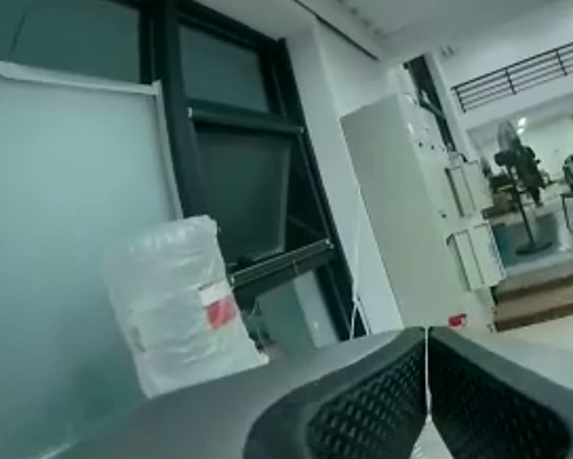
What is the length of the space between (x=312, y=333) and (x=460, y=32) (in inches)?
116.44

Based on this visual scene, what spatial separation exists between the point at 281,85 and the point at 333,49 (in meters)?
0.500

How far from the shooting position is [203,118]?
154.5 cm

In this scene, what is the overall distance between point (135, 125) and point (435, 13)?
2797 mm

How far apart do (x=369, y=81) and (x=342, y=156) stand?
1.132 metres

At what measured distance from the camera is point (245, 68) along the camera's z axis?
2127 millimetres

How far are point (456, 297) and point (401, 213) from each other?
2.008 ft

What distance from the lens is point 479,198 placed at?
87.94 inches

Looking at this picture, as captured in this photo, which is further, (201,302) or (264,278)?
(264,278)

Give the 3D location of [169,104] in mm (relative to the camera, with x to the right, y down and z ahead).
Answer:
(-553, -537, 1446)

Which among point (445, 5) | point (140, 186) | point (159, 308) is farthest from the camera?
point (445, 5)

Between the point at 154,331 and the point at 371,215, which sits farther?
the point at 371,215

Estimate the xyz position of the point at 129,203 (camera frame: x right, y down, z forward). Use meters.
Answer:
(-0.631, -0.090, 1.336)

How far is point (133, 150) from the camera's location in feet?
4.524

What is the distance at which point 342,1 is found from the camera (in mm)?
2204

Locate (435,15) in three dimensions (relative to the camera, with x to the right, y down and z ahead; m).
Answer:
(1.313, -2.126, 2.460)

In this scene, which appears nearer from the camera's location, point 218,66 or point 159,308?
point 159,308

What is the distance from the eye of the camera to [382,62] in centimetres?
292.1

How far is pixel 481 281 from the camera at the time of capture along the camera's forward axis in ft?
6.030

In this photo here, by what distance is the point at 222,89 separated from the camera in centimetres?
194.9

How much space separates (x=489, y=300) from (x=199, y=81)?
101.37 inches

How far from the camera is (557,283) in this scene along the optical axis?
192.9cm

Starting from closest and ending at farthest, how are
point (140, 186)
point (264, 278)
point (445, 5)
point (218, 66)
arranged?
point (140, 186) → point (264, 278) → point (218, 66) → point (445, 5)
